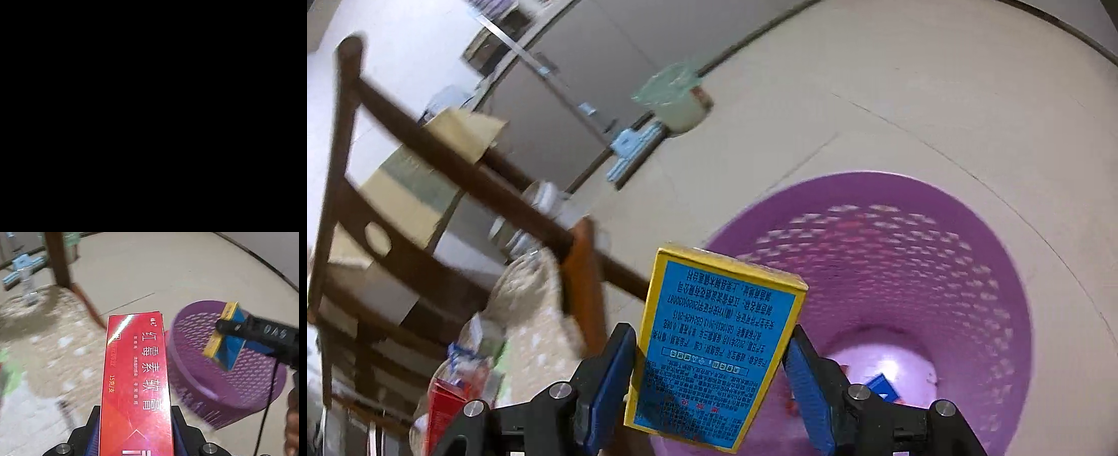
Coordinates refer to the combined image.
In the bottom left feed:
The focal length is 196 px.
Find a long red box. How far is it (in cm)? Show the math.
Position in the image: (136, 413)
Opposite edges: (100, 417), (170, 415)
Apparent size = √((170 − 100)² + (417 − 415)²) = 70 px
Real size ≈ 3.9 cm
Distance = focal length × real size / apparent size = 196 × 3.9 / 70 = 10.9 cm
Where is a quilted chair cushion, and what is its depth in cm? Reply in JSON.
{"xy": [37, 353], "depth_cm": 24.6}
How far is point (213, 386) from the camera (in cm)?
50.5
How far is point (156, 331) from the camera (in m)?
0.134
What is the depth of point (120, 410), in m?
0.109
